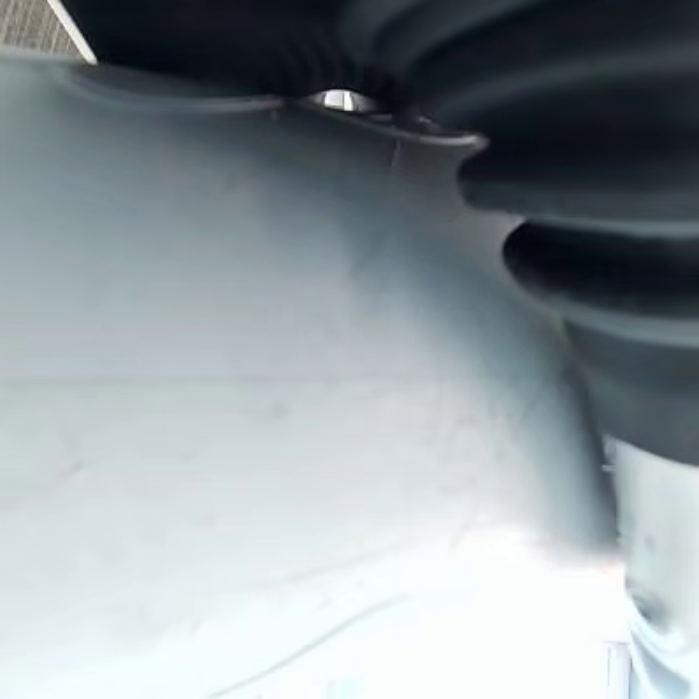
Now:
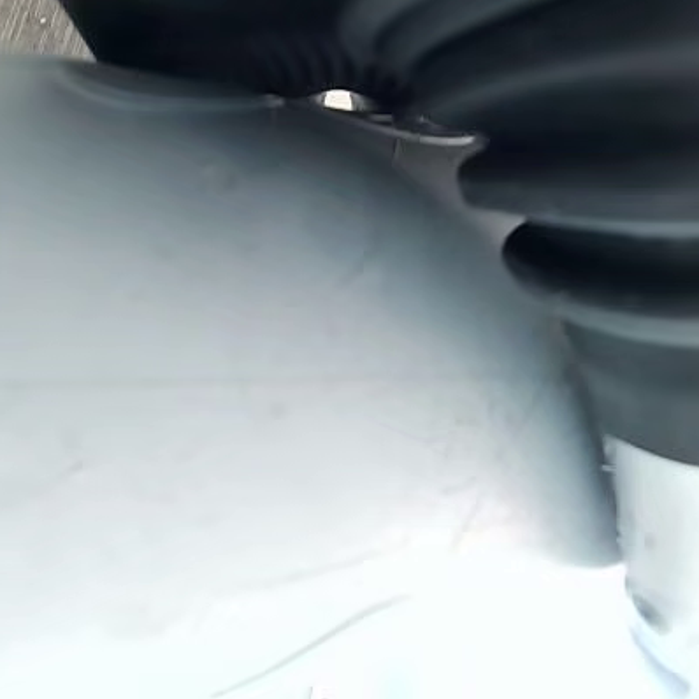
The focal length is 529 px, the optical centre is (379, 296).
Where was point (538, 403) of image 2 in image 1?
moved
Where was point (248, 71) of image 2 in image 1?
on the gripper
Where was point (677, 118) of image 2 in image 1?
on the gripper
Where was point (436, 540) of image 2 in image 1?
moved
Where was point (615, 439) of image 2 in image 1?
on the gripper
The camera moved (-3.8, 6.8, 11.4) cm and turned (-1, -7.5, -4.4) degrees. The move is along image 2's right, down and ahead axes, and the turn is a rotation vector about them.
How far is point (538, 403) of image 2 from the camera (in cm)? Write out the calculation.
In image 1: it moved, so can't triangulate
Estimated depth ~ 7.5 cm
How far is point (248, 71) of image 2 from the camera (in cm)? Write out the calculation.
In image 1: it moves with the camera, so can't triangulate
Estimated depth ~ 7.7 cm
